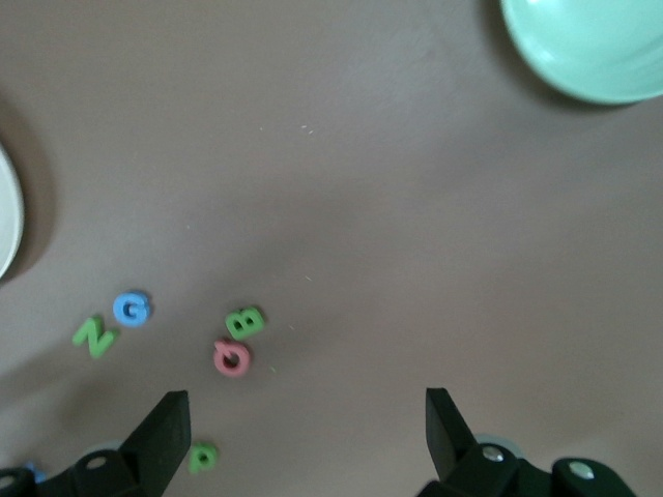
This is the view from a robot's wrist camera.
* **the mint green plate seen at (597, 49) offset left or right of the gripper (inches; use signs: + is left):** -8.5
* **the mint green plate axial distance ahead of gripper (inches):** 6.5
* **Wrist-cam up/down from the gripper axis toward the mint green plate:** up
